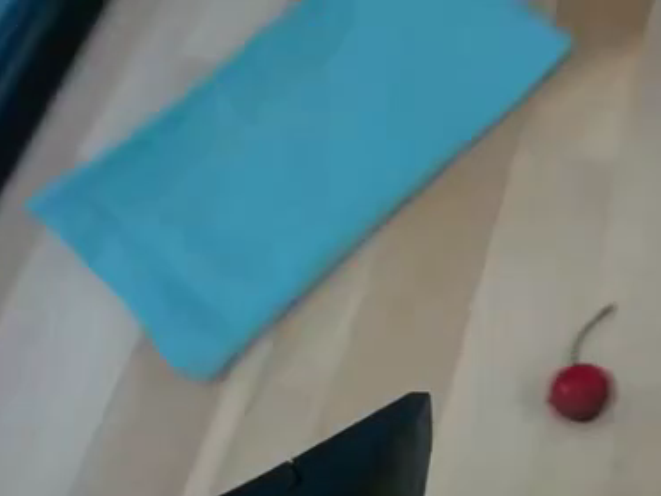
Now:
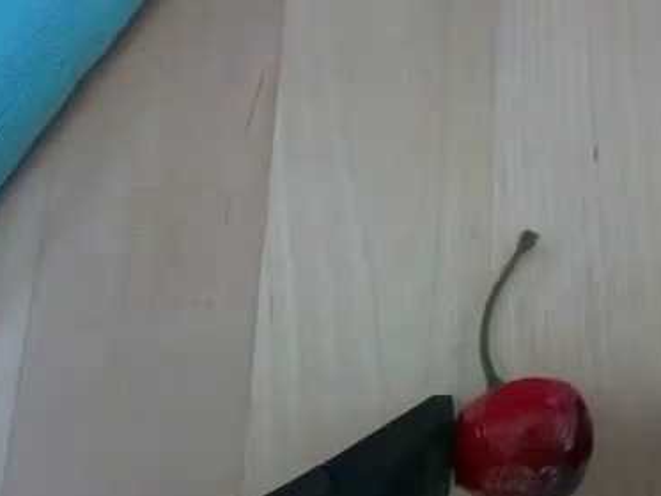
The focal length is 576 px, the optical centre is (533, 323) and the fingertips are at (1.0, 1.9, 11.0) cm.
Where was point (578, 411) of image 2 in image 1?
[611, 382]
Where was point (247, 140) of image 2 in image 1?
[479, 237]
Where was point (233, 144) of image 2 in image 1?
[472, 238]
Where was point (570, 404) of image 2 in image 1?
[607, 378]
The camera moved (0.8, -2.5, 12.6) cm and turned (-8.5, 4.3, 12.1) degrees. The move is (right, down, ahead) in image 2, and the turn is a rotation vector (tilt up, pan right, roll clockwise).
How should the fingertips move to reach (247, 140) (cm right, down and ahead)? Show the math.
In image 1: (479, 237)
Lens distortion: small
Corrected for the turn = (479, 237) rotated by (8.5, -4.3, -12.1) degrees = (406, 165)
Parallax in x = 406 - 247 = 159 px
Pixels from centre = 406 - 533 = -127 px
Depth = (focal length · move right - pixels from centre · move ahead) / parallax = (576 · 0.8 - (-127) · 12.6) / 159 = (460.8 - (-1600.2)) / 159 = 2061 / 159 = 13.0 cm
Right of the camera = (x - centre x) · depth / focal length = (247 - 533) · 13.0 / 576 = -6.5 cm
Down from the camera = (y - centre y) · depth / focal length = (140 - 323) · 13.0 / 576 = -4.1 cm
Offset = (right, down, depth) - fingertips = (-6.5, -4.1, 13.0) - (1.0, 1.9, 11.0) = (-7.5, -6.0, 2.0) cm
Between the fingers? no
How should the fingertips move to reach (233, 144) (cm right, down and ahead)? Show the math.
In image 1: (472, 238)
Lens distortion: small
Corrected for the turn = (472, 238) rotated by (8.5, -4.3, -12.1) degrees = (399, 167)
Parallax in x = 399 - 233 = 166 px
Pixels from centre = 399 - 533 = -134 px
Depth = (focal length · move right - pixels from centre · move ahead) / parallax = (576 · 0.8 - (-134) · 12.6) / 166 = (460.8 - (-1688.4)) / 166 = 2149.2 / 166 = 12.9 cm
Right of the camera = (x - centre x) · depth / focal length = (233 - 533) · 12.9 / 576 = -6.7 cm
Down from the camera = (y - centre y) · depth / focal length = (144 - 323) · 12.9 / 576 = -4.0 cm
Offset = (right, down, depth) - fingertips = (-6.7, -4.0, 12.9) - (1.0, 1.9, 11.0) = (-7.7, -5.9, 1.9) cm
Between the fingers? no
